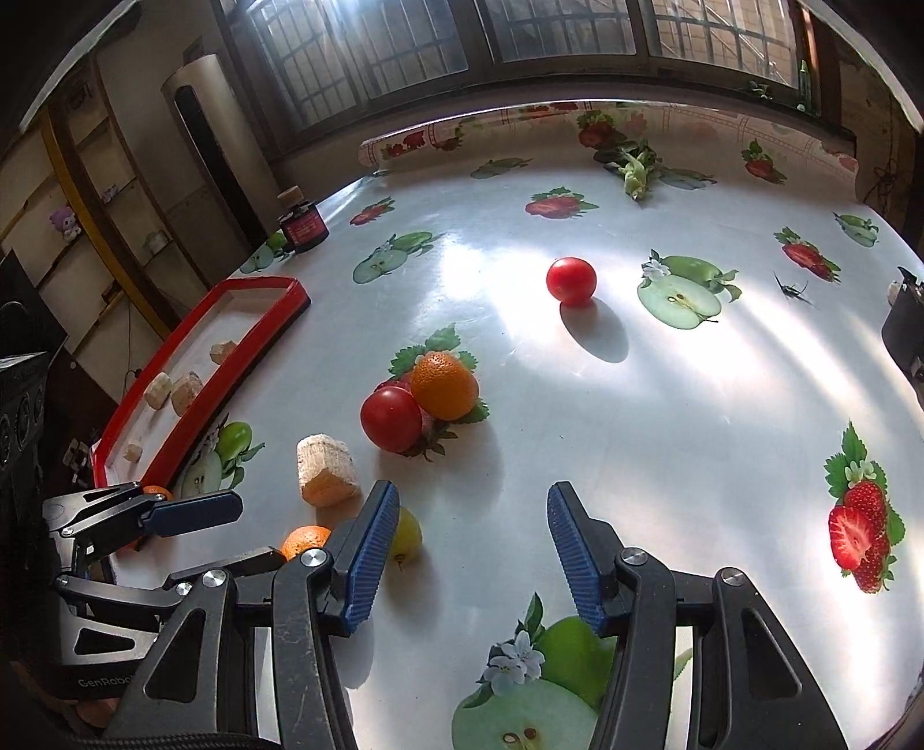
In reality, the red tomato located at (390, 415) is 34 mm wide.
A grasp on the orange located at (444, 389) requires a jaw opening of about 35 mm.
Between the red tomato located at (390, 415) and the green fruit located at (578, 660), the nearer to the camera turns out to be the green fruit.
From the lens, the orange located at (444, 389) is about 169 mm away.
